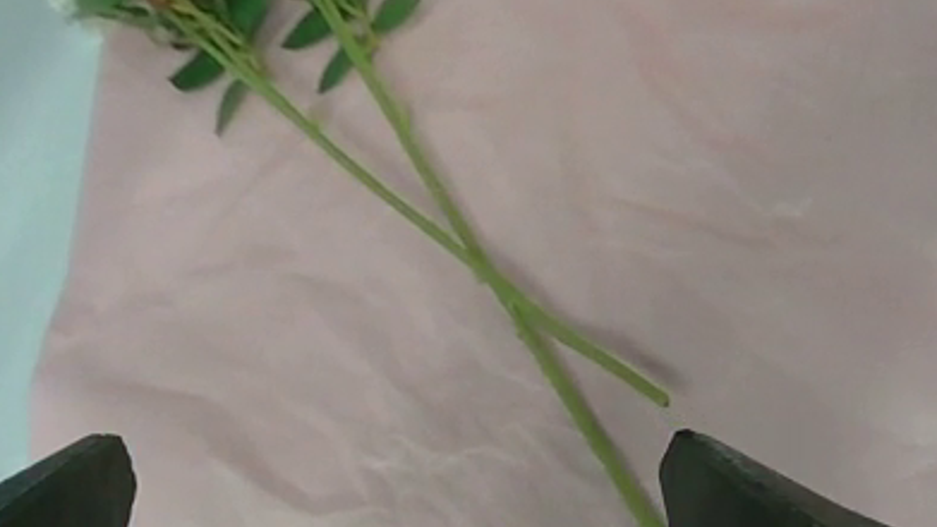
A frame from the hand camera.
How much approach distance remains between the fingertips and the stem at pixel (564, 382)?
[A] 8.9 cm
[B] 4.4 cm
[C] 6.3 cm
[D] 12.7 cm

[D]

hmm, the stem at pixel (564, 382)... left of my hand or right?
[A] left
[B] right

[B]

